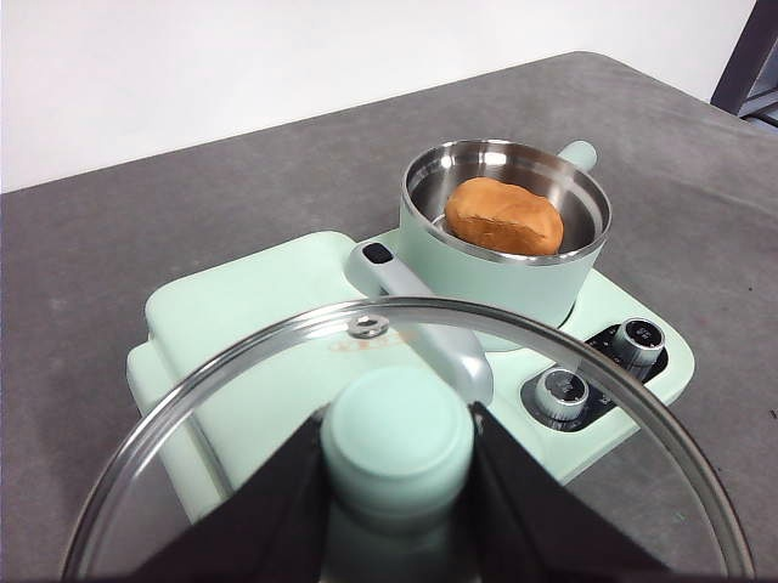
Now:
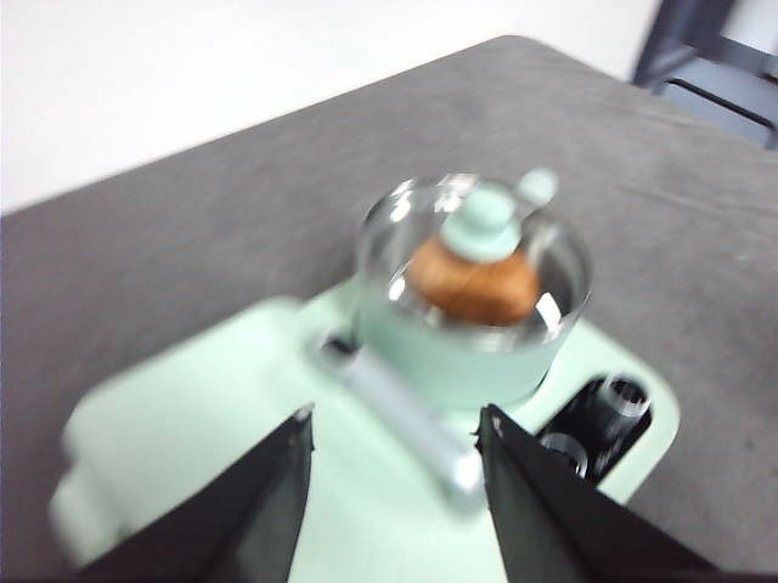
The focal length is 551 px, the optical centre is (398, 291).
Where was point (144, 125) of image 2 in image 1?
[240, 102]
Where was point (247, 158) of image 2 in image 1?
[324, 137]
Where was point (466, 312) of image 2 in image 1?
[495, 242]
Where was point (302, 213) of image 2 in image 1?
[366, 183]
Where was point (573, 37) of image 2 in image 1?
[647, 58]
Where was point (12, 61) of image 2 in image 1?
[140, 33]
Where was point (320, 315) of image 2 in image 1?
hidden
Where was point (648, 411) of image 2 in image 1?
[663, 356]
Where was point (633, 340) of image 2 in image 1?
[666, 313]
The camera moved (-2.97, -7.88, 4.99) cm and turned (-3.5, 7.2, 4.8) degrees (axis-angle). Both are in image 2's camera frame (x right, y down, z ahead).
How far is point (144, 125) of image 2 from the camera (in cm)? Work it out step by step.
In image 1: (240, 102)
Lens distortion: small
Without the rotation = (240, 102) rotated by (3.5, -7.2, -4.8) degrees = (139, 71)
Shift in y = 71 − 125 = -54 px
Pixels from centre = 71 − 291 = -220 px
Depth = (focal length × move down − pixels from centre × move ahead) / shift = (551 × (-7.88) − (-220) × 4.99) / (-54) = (-4341.88 − (-1097.8)) / (-54) = -3244.08 / (-54) = 60.1 cm
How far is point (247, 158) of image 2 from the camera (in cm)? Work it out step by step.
In image 1: (324, 137)
Lens distortion: small
Without the rotation = (324, 137) rotated by (3.5, -7.2, -4.8) degrees = (235, 105)
Shift in y = 105 − 158 = -53 px
Pixels from centre = 105 − 291 = -186 px
Depth = (focal length × move down − pixels from centre × move ahead) / shift = (551 × (-7.88) − (-186) × 4.99) / (-53) = (-4341.88 − (-928.14)) / (-53) = -3413.74 / (-53) = 64.4 cm
